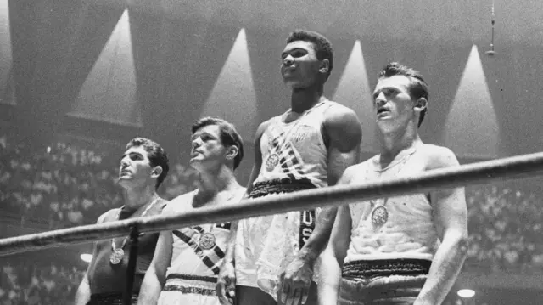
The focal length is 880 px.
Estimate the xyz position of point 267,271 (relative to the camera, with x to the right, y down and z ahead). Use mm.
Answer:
(-15, 464, 3439)

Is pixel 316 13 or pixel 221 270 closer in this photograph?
pixel 221 270

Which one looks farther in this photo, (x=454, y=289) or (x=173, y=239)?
(x=454, y=289)

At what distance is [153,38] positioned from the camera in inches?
429

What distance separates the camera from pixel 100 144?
10594 mm

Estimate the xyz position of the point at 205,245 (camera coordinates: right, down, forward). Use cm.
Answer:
(-31, 44, 418)

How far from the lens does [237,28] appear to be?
1109 centimetres

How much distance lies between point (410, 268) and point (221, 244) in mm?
1412

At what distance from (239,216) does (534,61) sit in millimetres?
9916

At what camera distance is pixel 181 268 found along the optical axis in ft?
13.7

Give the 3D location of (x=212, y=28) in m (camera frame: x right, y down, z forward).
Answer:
(-0.74, -1.55, 11.00)

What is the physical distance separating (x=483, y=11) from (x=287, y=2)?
2.49m

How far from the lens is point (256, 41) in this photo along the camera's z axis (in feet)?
36.6

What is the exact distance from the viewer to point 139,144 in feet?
16.9

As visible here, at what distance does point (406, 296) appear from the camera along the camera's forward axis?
288cm

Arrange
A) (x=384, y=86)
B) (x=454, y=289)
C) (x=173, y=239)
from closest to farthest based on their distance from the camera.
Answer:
(x=384, y=86), (x=173, y=239), (x=454, y=289)

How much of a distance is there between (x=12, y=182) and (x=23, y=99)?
96 cm

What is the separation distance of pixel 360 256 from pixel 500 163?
141 cm

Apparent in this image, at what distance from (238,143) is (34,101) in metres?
6.28

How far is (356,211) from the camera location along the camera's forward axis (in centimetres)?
321

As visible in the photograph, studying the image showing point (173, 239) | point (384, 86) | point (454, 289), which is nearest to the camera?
point (384, 86)

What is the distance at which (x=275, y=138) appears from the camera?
3.78 meters

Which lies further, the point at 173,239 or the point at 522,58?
the point at 522,58
